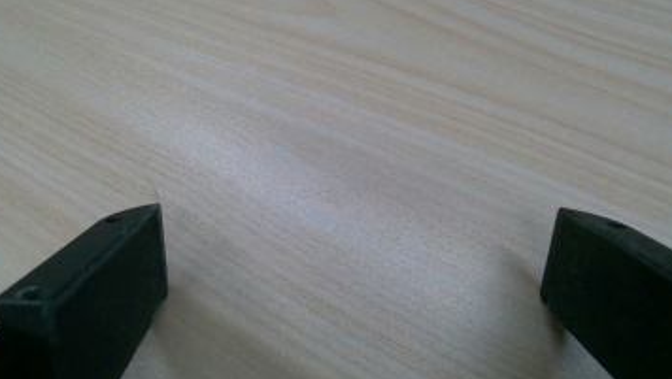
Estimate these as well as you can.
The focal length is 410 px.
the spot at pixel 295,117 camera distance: 12.0 cm
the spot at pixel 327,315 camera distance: 9.4 cm
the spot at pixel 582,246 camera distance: 7.9 cm
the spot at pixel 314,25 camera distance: 13.9 cm
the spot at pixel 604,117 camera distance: 12.5 cm
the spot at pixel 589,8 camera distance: 14.7 cm
